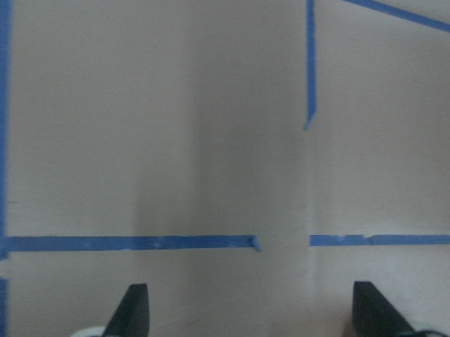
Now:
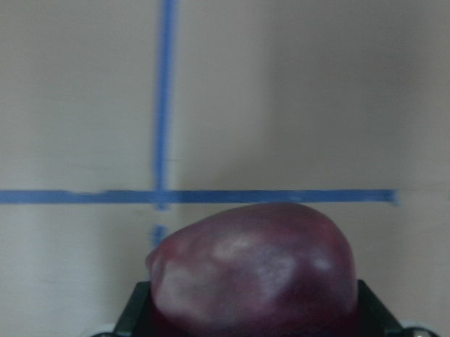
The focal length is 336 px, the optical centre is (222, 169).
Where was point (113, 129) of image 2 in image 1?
out of view
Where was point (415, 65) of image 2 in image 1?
[186, 102]
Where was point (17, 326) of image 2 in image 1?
out of view
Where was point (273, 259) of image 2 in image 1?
out of view
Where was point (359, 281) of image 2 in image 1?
on the gripper
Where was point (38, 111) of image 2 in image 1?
out of view
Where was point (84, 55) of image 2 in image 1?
out of view
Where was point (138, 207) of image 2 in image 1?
out of view
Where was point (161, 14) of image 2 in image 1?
out of view
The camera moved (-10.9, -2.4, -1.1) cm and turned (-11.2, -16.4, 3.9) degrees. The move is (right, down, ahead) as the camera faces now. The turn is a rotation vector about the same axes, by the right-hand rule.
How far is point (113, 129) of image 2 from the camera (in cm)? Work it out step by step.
Same point in image 1: out of view, so can't triangulate
Depth by eye ≈ 24.5 cm
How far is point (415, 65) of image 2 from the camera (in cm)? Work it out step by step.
Same point in image 1: (186, 102)
Lens distortion: small
Corrected for the turn = (186, 102) rotated by (11.2, 16.4, -3.9) degrees = (277, 28)
Shift in x = 277 − 415 = -138 px
Pixels from centre = 277 − 222 = 55 px
Depth = (focal length × move right − pixels from centre × move ahead) ÷ shift = (336 × (-10.9) − 55 × (-1.1)) ÷ (-138) = (-3662.4 − (-60.5)) ÷ (-138) = -3601.9 ÷ (-138) = 26.1 cm
